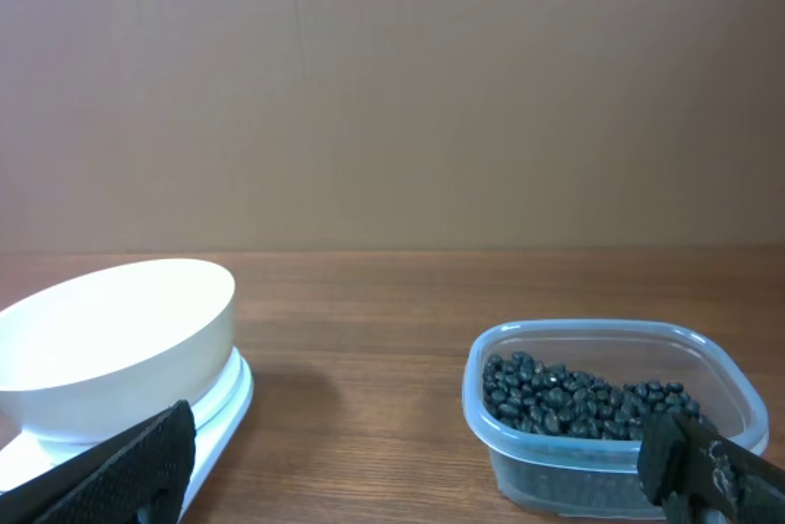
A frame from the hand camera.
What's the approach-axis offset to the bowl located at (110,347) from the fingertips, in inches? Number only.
9.1
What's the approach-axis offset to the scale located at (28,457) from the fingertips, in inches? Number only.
6.2
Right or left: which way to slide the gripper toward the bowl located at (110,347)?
left
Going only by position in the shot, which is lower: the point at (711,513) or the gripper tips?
the point at (711,513)
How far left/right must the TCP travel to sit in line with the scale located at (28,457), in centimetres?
left: 26.7
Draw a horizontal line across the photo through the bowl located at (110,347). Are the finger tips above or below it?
below
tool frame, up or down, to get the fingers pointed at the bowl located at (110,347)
down
